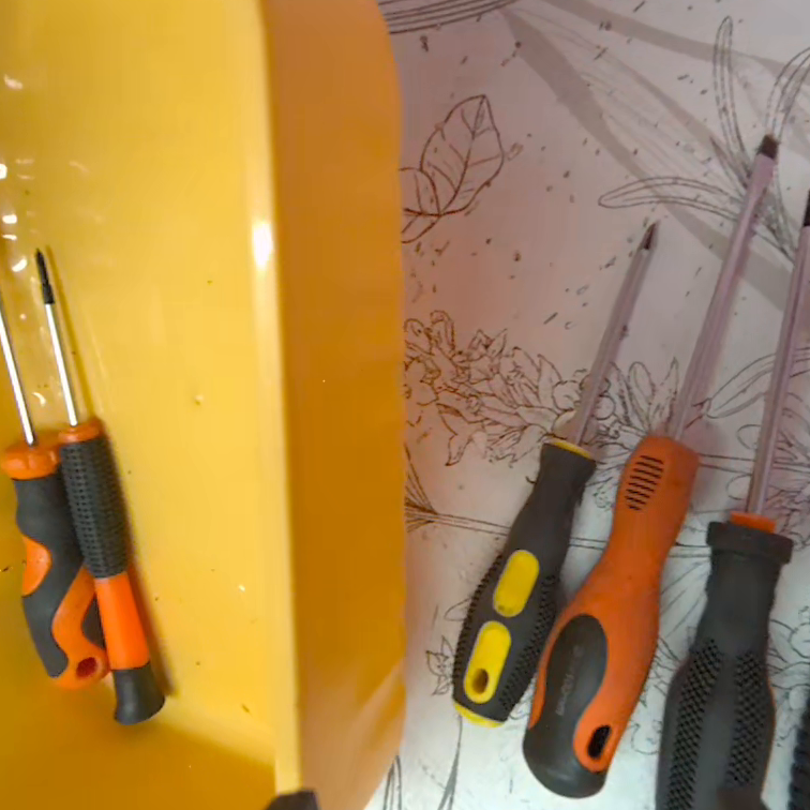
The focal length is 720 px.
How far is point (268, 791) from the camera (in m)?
0.230
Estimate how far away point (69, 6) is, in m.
0.184
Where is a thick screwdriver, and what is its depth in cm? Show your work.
Pixel: (510, 618)
Opposite edges: (475, 722), (638, 243)
Size in pixels = √((638 − 475)² + (722 − 243)²) = 506 px
Real size ≈ 15.0 cm
Distance = focal length × real size / size in pixels = 720 × 15.0 / 506 = 21.3 cm
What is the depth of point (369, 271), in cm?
14.5
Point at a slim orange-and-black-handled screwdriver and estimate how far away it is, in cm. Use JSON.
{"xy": [60, 605], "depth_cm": 23.1}
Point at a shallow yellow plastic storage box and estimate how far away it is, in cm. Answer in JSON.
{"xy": [110, 29], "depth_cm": 18.3}
